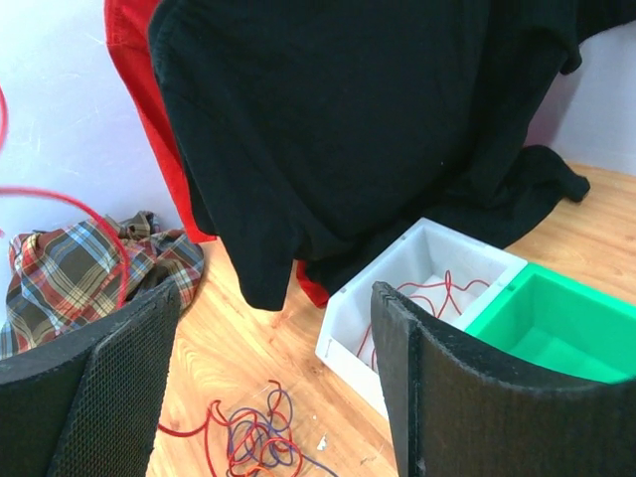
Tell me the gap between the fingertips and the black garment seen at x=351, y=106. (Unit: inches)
10.8
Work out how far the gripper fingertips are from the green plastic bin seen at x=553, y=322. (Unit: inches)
13.5
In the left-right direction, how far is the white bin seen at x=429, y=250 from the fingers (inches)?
6.2 to the right
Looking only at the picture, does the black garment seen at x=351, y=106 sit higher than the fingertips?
yes
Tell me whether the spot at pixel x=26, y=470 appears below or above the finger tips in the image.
below
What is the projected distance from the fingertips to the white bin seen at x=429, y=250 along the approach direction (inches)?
8.4
